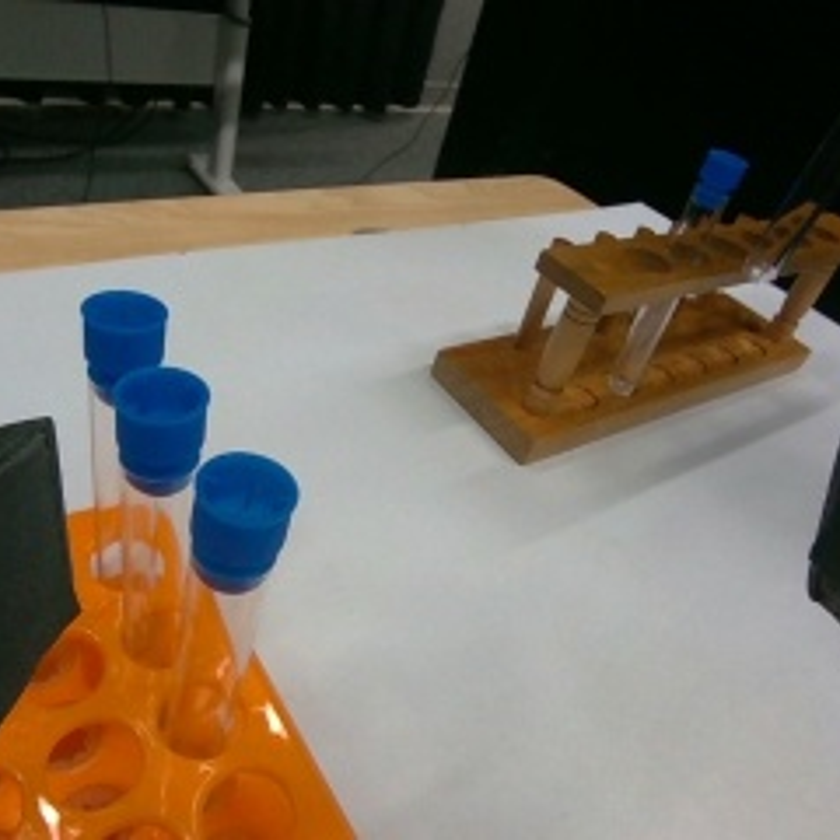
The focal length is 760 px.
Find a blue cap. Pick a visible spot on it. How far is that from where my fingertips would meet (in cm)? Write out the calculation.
Where the fingertips would meet: at (432, 472), depth ≈ 11.4 cm
Blue cap: at (246, 498), depth ≈ 12.0 cm
Ahead = object depth - fingertip depth = 12.0 - 11.4 = 0.6 cm
Right of the fingertips ≈ -2.9 cm
Down from the fingertips ≈ 0.5 cm
Total distance = sqrt(ahead^2 + right^2 + down^2) = sqrt(0.6^2 + (-2.9)^2 + 0.5^2) = 3.0 cm
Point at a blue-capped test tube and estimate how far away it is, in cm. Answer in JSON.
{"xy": [726, 166], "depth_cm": 30.3}
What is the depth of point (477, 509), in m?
0.300
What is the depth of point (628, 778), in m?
0.226
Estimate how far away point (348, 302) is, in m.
0.396
